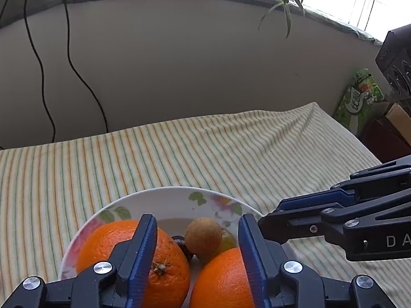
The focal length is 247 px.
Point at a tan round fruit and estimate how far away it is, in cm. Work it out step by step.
Location: (203, 237)
Edge pixels: (189, 252), (218, 223)
Span in the image = √((218 - 189)² + (252 - 223)²) = 41 px
True span ≈ 2.9 cm
Distance from the camera = focal length · true span / span in the image = 247 · 2.9 / 41 = 17.5 cm
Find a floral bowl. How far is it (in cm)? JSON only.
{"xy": [170, 197], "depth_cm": 21.1}
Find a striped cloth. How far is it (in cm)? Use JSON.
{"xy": [22, 178], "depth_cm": 22.2}
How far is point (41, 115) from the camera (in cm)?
37.3
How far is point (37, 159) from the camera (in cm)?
24.9
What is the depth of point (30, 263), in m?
0.161
